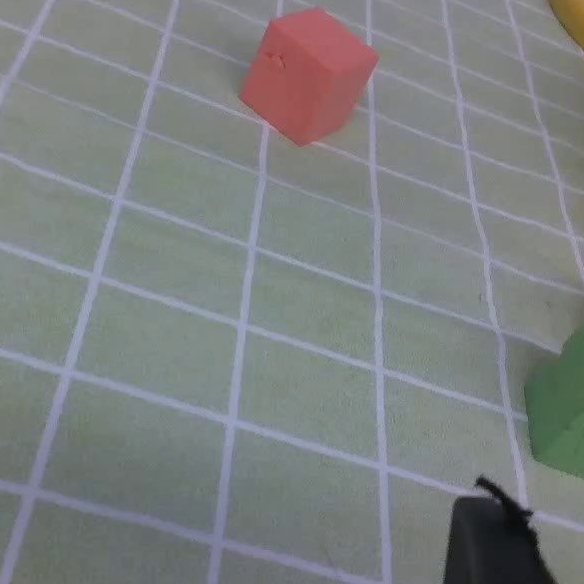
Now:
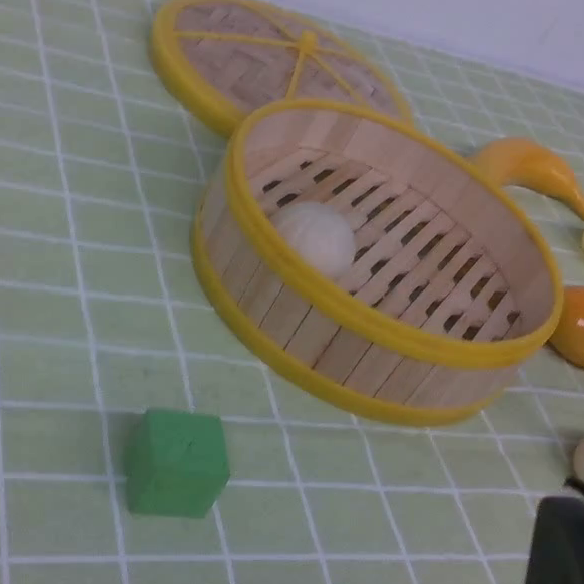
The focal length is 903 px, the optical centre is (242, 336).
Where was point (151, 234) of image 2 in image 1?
[553, 164]
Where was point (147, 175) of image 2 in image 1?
[547, 106]
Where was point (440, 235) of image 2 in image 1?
out of view
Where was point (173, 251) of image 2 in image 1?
[577, 188]
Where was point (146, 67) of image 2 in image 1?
[544, 6]
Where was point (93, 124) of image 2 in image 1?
[488, 44]
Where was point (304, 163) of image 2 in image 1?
out of view
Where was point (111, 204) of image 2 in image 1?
[508, 124]
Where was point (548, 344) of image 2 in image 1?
out of view
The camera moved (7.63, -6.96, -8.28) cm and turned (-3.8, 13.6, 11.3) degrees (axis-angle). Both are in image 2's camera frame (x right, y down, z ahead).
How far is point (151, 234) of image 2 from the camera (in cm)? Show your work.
Same point in image 1: (553, 164)
Lens distortion: small
Without the rotation = (553, 164) rotated by (3.8, -13.6, -11.3) degrees = (288, 75)
Parallax in y = 75 - 234 = -159 px
Pixels from centre = 75 - 336 = -261 px
Depth = (focal length * move down - pixels from centre * move ahead) / parallax = (903 * (-6.96) - (-261) * (-8.28)) / (-159) = (-6284.88 - 2161.08) / (-159) = -8445.96 / (-159) = 53.1 cm
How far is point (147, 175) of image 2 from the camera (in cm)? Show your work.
Same point in image 1: (547, 106)
Lens distortion: small
Without the rotation = (547, 106) rotated by (3.8, -13.6, -11.3) degrees = (272, 19)
Parallax in y = 19 - 175 = -156 px
Pixels from centre = 19 - 336 = -317 px
Depth = (focal length * move down - pixels from centre * move ahead) / parallax = (903 * (-6.96) - (-317) * (-8.28)) / (-156) = (-6284.88 - 2624.76) / (-156) = -8909.64 / (-156) = 57.1 cm
